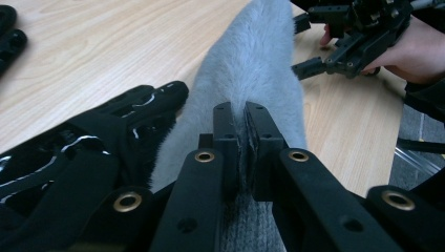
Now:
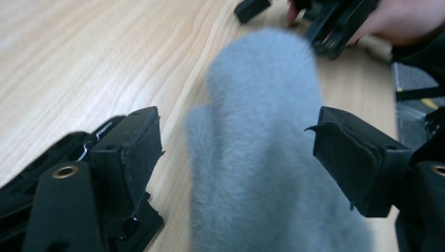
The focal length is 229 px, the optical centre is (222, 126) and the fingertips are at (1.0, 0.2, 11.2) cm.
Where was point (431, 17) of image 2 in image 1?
[439, 61]
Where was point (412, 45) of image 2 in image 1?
[422, 84]
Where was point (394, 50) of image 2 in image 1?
[407, 87]
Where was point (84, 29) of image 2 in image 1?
[162, 16]
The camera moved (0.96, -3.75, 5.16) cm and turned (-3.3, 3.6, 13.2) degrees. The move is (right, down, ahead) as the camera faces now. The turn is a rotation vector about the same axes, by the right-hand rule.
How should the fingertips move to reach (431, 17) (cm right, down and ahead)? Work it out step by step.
In image 1: (439, 61)
Lens distortion: small
Without the rotation = (439, 61) rotated by (3.3, -3.6, -13.2) degrees = (397, 5)
Shift in x = 397 - 431 = -34 px
Pixels from centre = 397 - 222 = 175 px
Depth = (focal length * move right - pixels from centre * move ahead) / shift = (229 * 0.96 - 175 * 5.16) / (-34) = (219.84 - 903) / (-34) = -683.16 / (-34) = 20.1 cm
Right of the camera ≈ 18.5 cm
Down from the camera ≈ -9.6 cm
Offset = (right, down, depth) - fingertips = (18.5, -9.6, 20.1) - (1.0, 0.2, 11.2) = (17.5, -9.8, 8.9) cm
Between the fingers? no
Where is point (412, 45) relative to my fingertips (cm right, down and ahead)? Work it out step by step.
In image 1: (422, 84)
Lens distortion: small
Without the rotation = (422, 84) rotated by (3.3, -3.6, -13.2) degrees = (386, 31)
Shift in x = 386 - 412 = -26 px
Pixels from centre = 386 - 222 = 164 px
Depth = (focal length * move right - pixels from centre * move ahead) / shift = (229 * 0.96 - 164 * 5.16) / (-26) = (219.84 - 846.24) / (-26) = -626.4 / (-26) = 24.1 cm
Right of the camera ≈ 20.3 cm
Down from the camera ≈ -8.6 cm
Offset = (right, down, depth) - fingertips = (20.3, -8.6, 24.1) - (1.0, 0.2, 11.2) = (19.3, -8.8, 12.9) cm
Between the fingers? no
